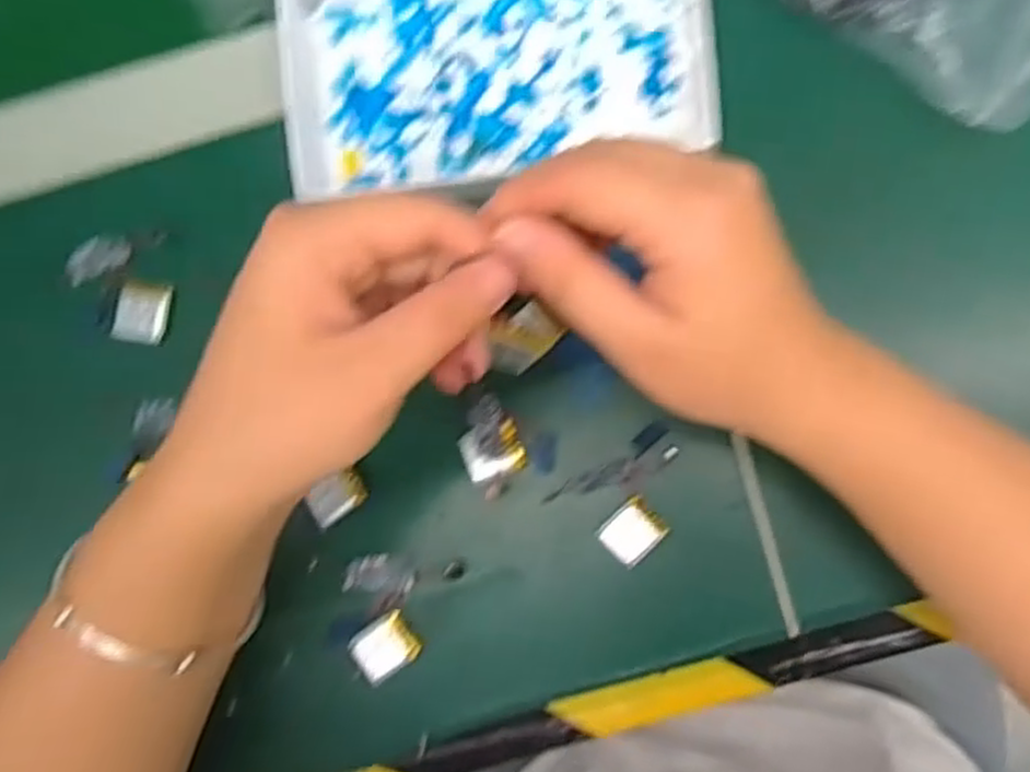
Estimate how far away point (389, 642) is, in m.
0.36
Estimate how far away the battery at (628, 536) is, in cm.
35.8
